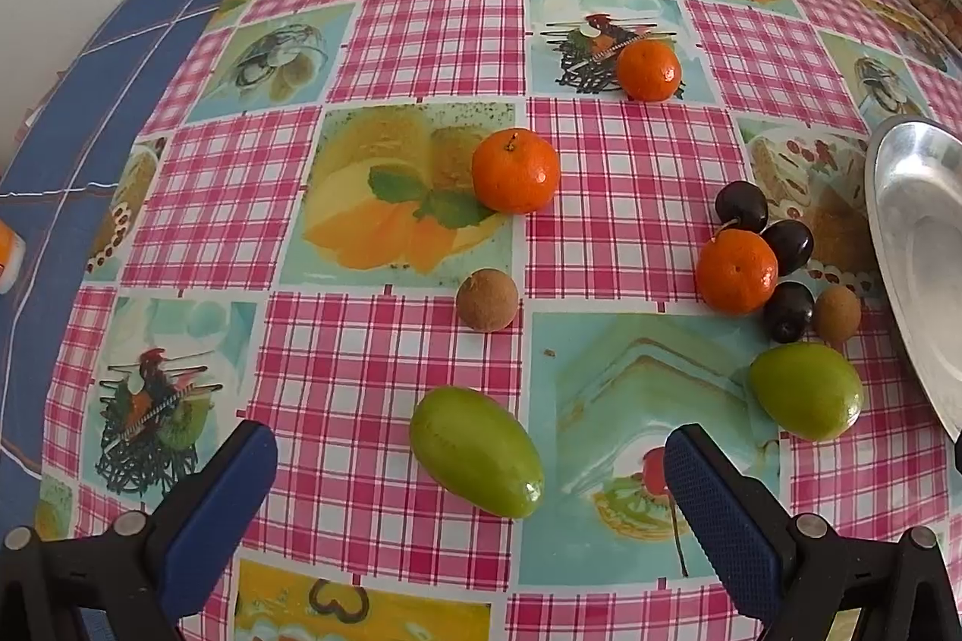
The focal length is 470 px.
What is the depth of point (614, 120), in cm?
23.6
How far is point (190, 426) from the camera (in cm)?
19.1
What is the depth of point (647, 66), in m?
0.214
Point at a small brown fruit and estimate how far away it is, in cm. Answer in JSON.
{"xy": [485, 303], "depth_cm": 18.0}
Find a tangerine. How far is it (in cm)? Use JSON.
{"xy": [738, 265], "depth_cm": 16.6}
